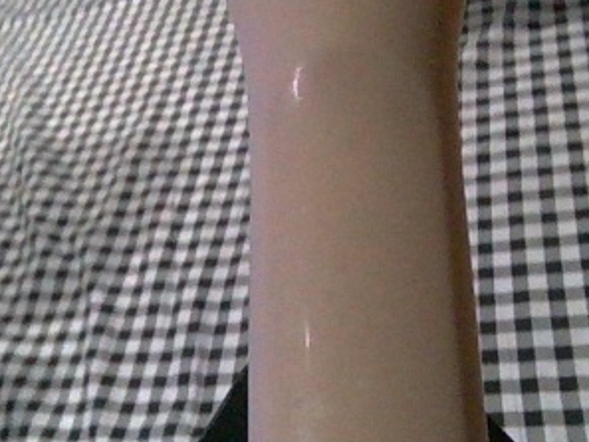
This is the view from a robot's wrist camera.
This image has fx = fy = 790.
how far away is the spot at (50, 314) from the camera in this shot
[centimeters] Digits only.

63.9

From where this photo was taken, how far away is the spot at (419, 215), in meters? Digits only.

0.078

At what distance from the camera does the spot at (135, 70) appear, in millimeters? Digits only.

849

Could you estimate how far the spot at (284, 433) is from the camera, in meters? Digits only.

0.072

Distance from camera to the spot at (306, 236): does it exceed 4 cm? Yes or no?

Yes.

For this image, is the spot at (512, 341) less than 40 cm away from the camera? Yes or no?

No.

